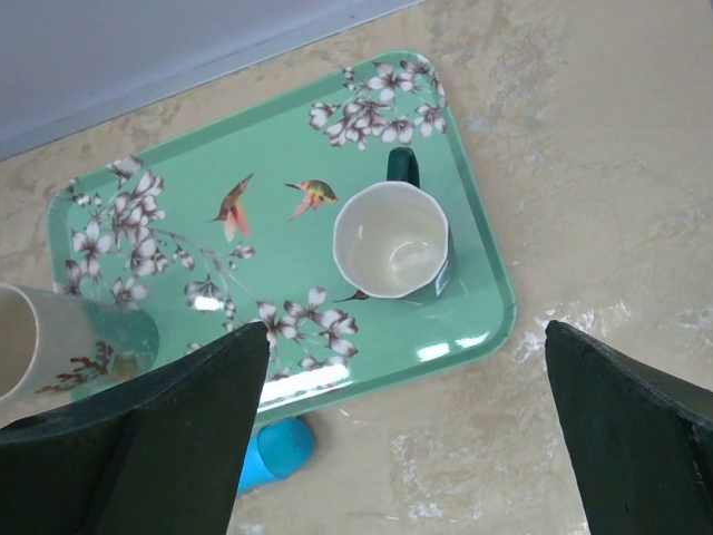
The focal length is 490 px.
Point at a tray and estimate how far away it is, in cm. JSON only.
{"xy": [157, 250], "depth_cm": 50.2}
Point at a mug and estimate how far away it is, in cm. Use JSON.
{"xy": [59, 348], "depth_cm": 36.8}
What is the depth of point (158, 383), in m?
0.094
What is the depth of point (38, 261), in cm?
53.6
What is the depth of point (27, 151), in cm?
56.3
